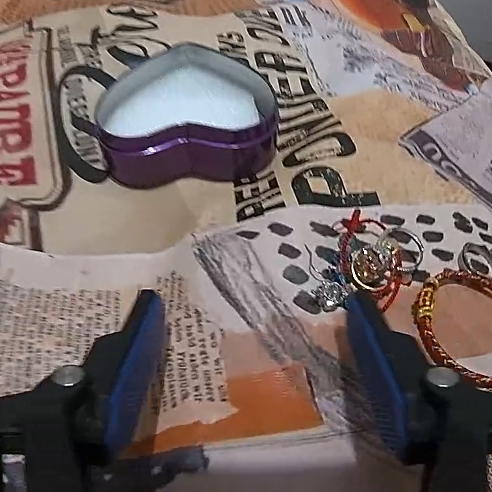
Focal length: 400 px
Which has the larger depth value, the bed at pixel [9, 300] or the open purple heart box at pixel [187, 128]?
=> open purple heart box
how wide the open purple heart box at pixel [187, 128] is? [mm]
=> 101
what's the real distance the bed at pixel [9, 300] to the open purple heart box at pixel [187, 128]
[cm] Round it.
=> 12
